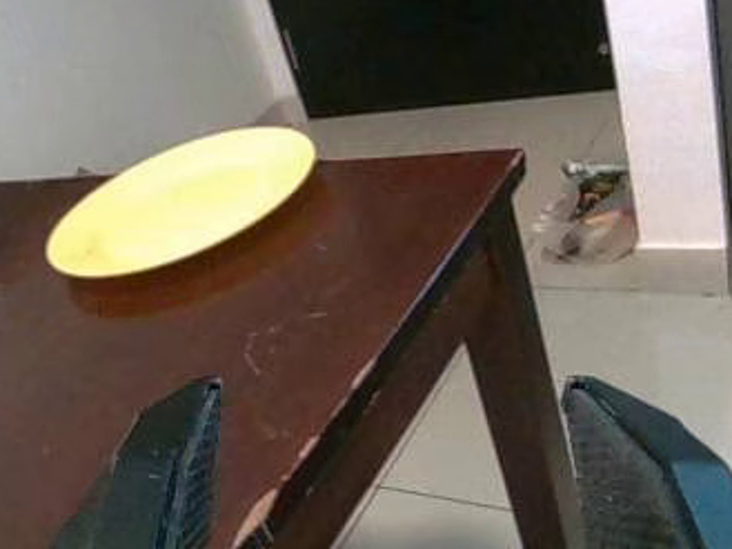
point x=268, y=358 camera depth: 46 cm
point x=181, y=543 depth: 8 cm
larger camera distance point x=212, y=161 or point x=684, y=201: point x=684, y=201
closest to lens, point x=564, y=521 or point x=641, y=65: point x=564, y=521
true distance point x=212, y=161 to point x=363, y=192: 18 cm
